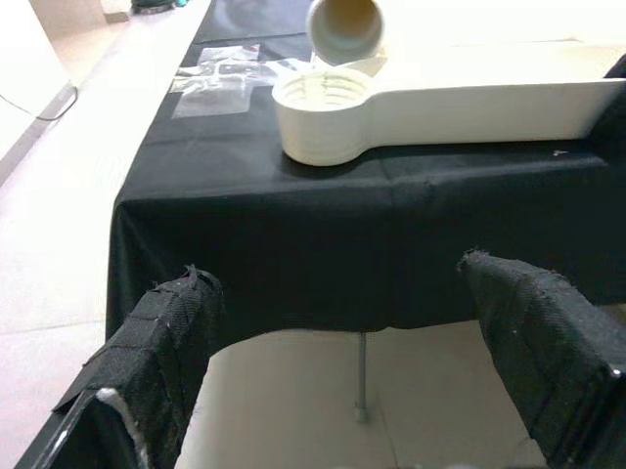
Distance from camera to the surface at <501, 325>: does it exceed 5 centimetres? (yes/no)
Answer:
Yes.
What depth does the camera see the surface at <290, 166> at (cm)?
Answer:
Approximately 24.4 centimetres.
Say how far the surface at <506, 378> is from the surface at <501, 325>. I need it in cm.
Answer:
Looks like 1.1 centimetres.
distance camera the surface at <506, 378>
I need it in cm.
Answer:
The depth is 8.4 centimetres.
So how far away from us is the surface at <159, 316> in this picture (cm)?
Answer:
Approximately 7.2 centimetres.
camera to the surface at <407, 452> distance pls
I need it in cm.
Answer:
76.2 centimetres.
